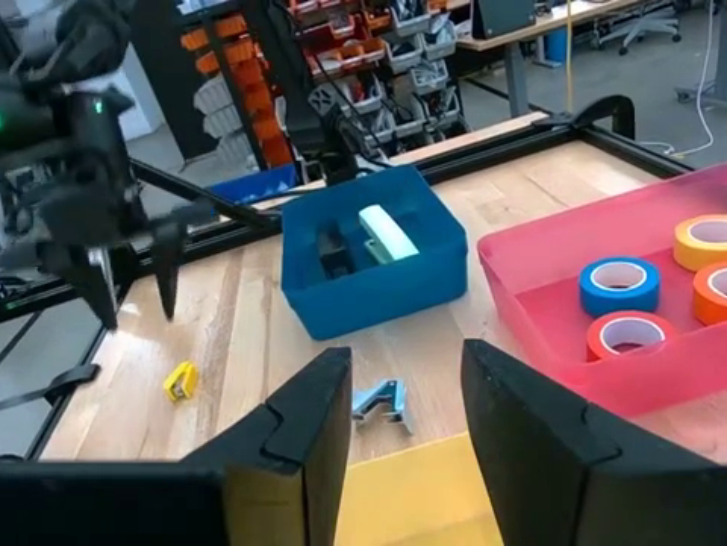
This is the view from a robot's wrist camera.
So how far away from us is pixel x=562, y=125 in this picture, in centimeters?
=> 75.5 cm
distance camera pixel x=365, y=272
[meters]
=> 0.456 m
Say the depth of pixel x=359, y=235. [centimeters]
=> 64.9 cm
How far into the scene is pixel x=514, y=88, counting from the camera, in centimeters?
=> 256.3 cm
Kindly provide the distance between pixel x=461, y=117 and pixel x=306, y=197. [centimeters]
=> 190.0 cm
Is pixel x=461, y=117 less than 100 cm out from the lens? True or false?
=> False
